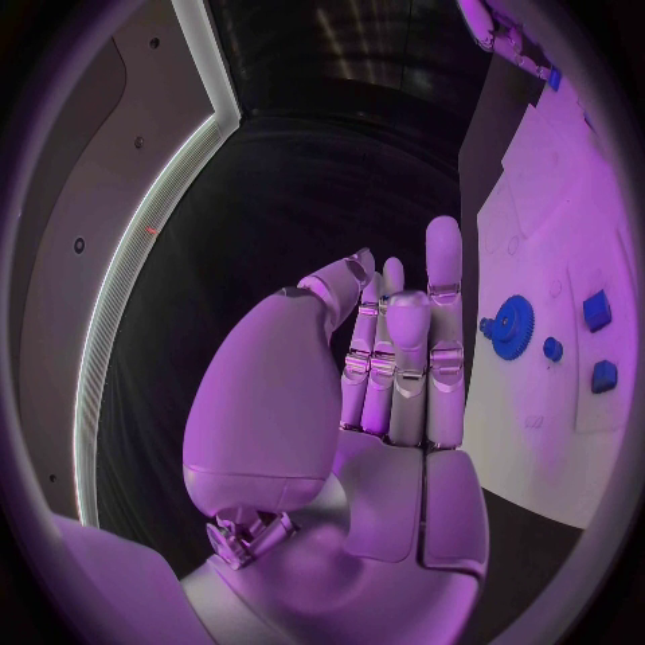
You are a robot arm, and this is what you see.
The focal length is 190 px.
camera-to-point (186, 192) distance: 38 in.
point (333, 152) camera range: 32 in.
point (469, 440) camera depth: 7 in.
